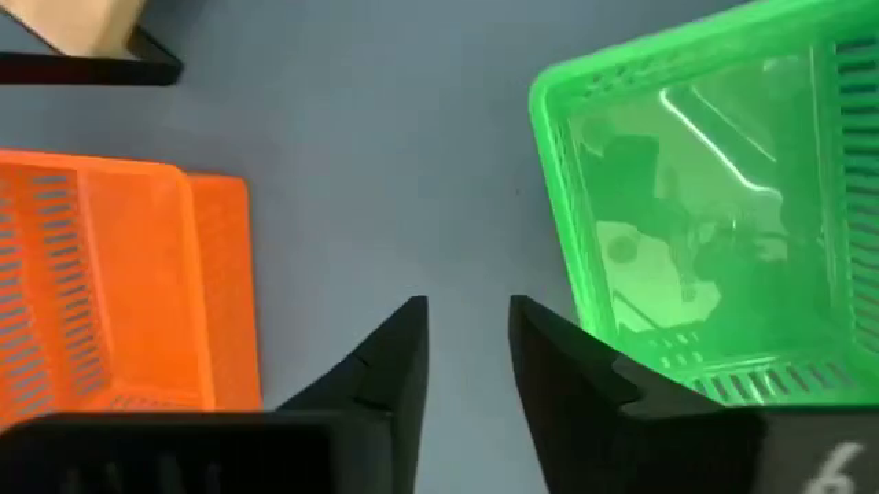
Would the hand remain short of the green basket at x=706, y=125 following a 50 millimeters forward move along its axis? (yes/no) yes
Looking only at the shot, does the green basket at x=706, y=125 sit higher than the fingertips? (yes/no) yes
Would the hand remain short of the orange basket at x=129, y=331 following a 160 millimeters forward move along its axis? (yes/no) no
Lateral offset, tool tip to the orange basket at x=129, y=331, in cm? 17.6 centimeters to the left
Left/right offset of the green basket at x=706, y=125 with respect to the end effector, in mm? 90 millimeters to the right
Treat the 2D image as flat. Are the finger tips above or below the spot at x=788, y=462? above
